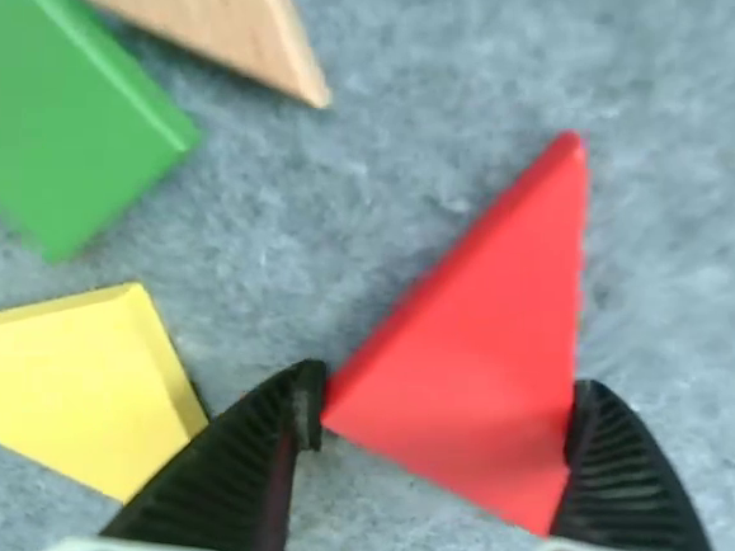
- How far does the camera sit from the spot at pixel x=345, y=326? Report lengths in mm. Answer in a sentence.
- As far as I can tell, the spot at pixel x=345, y=326 is 110 millimetres from the camera.
- What's the camera depth reading for the spot at pixel x=179, y=107? Report lengths in mm. Answer in a sentence.
- The spot at pixel x=179, y=107 is at a depth of 90 millimetres.
- In the actual world, the spot at pixel x=481, y=193 is how far from the spot at pixel x=356, y=351? Report lengths in mm. Answer in a sentence.
- Taking depth into account, the spot at pixel x=481, y=193 and the spot at pixel x=356, y=351 are 40 millimetres apart.
- Give the depth of the spot at pixel x=356, y=351 relative to the camera. Report lengths in mm. Answer in a sentence.
- Seen from the camera, the spot at pixel x=356, y=351 lies at a depth of 111 millimetres.
